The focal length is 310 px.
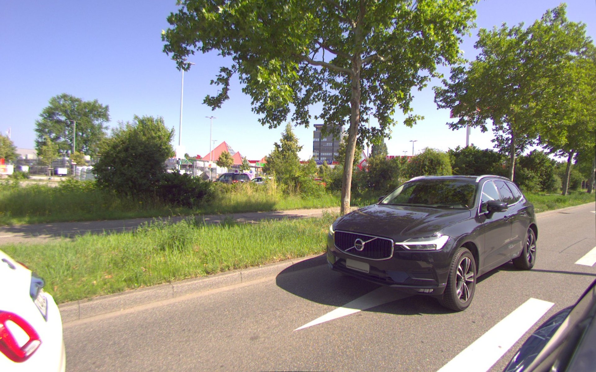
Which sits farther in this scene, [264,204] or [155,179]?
[264,204]

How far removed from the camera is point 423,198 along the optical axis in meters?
5.94

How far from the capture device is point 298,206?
51.7 feet

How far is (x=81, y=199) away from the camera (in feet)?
36.5

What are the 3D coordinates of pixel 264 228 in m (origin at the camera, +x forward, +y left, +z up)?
(6.83, 0.67, -0.98)

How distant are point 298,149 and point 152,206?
15404 mm

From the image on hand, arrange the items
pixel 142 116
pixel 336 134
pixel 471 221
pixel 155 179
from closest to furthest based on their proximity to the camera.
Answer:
pixel 471 221 → pixel 336 134 → pixel 155 179 → pixel 142 116

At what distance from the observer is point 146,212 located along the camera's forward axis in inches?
464

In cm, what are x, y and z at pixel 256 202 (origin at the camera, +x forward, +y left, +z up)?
(1482, 179, -95)

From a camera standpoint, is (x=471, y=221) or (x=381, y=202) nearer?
(x=471, y=221)

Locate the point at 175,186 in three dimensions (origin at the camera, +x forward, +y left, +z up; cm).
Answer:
(1353, 520, -18)

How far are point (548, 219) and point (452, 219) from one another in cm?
1299

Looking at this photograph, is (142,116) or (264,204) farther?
(142,116)

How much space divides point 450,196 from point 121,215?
10330 millimetres

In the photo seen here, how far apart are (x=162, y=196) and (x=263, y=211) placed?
438cm

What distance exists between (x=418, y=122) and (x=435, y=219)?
797 centimetres

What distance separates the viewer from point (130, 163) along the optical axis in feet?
40.7

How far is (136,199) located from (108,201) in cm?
93

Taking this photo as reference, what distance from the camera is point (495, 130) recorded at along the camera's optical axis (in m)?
19.8

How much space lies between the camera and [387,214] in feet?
13.2

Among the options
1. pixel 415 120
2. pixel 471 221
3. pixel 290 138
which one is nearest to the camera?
pixel 471 221

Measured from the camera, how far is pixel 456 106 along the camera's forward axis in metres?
18.0

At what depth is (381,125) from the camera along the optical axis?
10.8 meters
